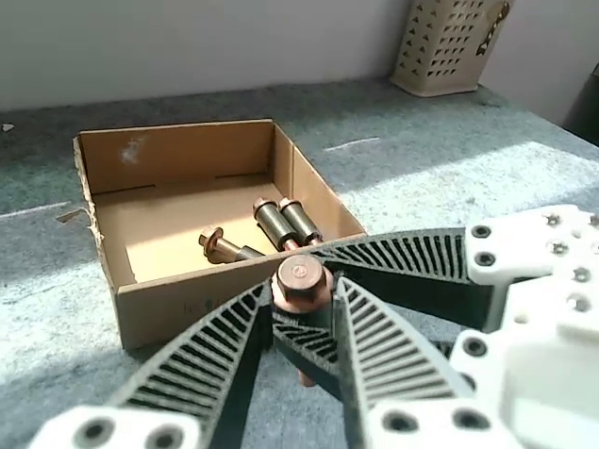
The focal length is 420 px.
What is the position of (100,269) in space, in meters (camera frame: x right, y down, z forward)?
(-0.131, 0.029, 0.280)

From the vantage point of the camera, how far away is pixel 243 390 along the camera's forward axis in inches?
3.81

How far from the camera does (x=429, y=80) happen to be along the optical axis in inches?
23.96

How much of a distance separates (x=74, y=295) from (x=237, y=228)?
0.390ft

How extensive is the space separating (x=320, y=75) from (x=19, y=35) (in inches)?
14.05

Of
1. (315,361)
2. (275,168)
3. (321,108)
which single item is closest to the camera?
(315,361)

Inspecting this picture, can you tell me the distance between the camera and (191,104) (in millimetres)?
476

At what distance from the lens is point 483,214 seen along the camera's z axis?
0.40m

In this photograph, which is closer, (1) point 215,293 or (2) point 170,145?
(1) point 215,293

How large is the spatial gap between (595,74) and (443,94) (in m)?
0.65

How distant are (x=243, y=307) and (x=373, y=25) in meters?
0.57

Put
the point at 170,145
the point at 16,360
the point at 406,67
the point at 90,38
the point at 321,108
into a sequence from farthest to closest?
the point at 406,67, the point at 321,108, the point at 90,38, the point at 170,145, the point at 16,360

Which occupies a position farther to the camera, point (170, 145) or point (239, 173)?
point (239, 173)

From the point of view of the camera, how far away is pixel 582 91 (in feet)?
3.42

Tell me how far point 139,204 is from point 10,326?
0.12m

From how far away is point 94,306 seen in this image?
25.7 centimetres

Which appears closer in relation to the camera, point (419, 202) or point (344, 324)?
point (344, 324)

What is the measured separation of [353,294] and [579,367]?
0.176 ft

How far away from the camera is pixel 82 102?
0.44 m

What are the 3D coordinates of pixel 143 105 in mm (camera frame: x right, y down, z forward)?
(-167, -128, 458)

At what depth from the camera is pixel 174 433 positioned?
73 millimetres

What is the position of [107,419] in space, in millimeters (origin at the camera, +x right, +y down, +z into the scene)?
(-33, 34, 74)

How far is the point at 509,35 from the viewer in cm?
73.4
